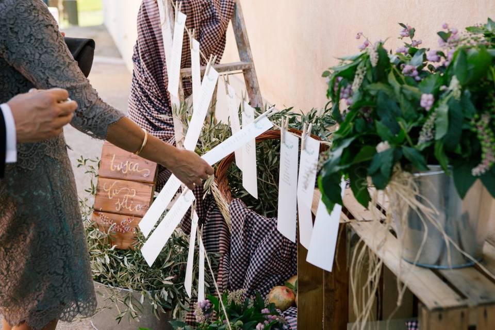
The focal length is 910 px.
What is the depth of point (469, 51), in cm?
190.3
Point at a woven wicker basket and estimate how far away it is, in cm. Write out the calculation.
Location: (226, 163)
Edge pixels: (214, 197), (293, 128)
Size in pixels = √((293 − 214)² + (197 − 128)²) = 105 px
Real size ≈ 33.7 cm
Depth = focal length × real size / size in pixels = 910 × 33.7 / 105 = 292.1 cm
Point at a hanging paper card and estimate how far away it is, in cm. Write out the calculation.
Location: (210, 160)
Edge pixels: (139, 223), (265, 117)
Size in pixels = √((265 − 139)² + (223 − 117)²) = 165 px
Real size ≈ 47.6 cm
Depth = focal length × real size / size in pixels = 910 × 47.6 / 165 = 262.5 cm
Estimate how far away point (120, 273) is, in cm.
322.7
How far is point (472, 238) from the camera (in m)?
2.029
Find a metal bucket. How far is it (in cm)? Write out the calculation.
Location: (449, 220)
Edge pixels: (432, 267), (451, 176)
Size in pixels = √((451 − 432)² + (267 − 176)²) = 93 px
Real size ≈ 20.7 cm
Depth = focal length × real size / size in pixels = 910 × 20.7 / 93 = 202.5 cm
